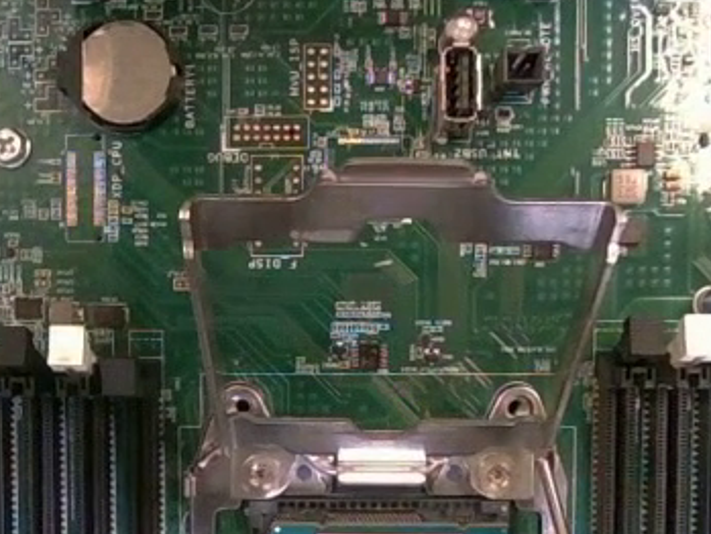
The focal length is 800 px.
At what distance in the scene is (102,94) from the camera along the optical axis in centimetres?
16.0

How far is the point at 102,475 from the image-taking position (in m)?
0.156

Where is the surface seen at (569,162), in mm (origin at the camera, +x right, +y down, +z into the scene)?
(43, -21, 165)

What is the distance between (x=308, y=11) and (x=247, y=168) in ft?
0.110

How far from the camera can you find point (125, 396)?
0.465ft

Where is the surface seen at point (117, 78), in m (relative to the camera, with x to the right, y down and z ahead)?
(-0.047, -0.037, 0.160)

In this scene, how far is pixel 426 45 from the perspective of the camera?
0.167m

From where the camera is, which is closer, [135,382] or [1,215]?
[135,382]

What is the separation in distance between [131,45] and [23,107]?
0.026 metres

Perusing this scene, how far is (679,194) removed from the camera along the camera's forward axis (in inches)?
6.50

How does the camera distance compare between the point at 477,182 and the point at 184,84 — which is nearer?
the point at 477,182

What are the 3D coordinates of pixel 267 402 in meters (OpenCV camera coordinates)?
(-0.018, 0.028, 0.160)

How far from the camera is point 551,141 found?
16.5cm

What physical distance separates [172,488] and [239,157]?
0.068m

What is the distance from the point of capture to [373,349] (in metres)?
0.161

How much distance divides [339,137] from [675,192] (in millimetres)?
68

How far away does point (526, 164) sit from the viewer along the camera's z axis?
6.50 inches

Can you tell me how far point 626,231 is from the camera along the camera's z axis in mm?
164

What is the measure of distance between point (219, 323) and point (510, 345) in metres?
0.059

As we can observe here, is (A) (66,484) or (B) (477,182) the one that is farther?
(A) (66,484)

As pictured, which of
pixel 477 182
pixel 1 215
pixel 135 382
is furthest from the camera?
pixel 1 215

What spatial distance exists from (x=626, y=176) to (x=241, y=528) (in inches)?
4.12

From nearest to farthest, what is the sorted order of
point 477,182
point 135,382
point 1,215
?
point 477,182 < point 135,382 < point 1,215
